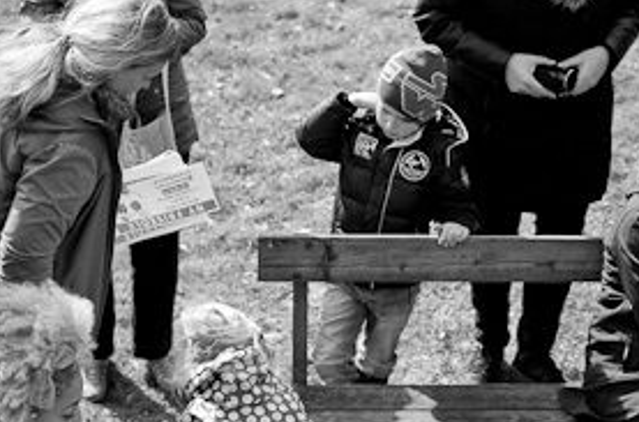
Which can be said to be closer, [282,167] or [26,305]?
[26,305]

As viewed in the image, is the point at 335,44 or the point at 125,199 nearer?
the point at 125,199

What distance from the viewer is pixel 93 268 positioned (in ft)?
18.8

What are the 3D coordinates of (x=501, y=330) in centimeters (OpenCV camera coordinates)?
(78, 51, 679)

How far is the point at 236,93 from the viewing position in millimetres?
9464

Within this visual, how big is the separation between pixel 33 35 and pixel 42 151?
38 centimetres

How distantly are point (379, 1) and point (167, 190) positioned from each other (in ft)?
14.9

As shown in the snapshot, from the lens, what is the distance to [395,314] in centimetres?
616

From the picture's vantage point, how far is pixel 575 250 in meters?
5.95

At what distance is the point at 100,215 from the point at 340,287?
3.39 feet

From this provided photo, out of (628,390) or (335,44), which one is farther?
(335,44)

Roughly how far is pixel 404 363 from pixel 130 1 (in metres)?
2.46

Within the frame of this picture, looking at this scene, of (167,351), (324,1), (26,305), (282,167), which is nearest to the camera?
(26,305)

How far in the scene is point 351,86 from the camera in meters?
9.51

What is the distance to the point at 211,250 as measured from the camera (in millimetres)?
7980

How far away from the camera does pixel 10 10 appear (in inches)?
411

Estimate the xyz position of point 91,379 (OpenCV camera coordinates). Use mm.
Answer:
(-950, 703, 6752)

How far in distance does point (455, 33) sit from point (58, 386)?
2.68m

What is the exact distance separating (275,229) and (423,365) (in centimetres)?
138

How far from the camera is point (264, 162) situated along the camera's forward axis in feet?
28.8

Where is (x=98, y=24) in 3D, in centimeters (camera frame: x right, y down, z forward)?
(-71, -60, 527)

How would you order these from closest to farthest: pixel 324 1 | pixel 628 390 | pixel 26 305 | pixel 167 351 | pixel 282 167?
1. pixel 26 305
2. pixel 628 390
3. pixel 167 351
4. pixel 282 167
5. pixel 324 1

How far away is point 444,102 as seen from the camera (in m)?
6.23
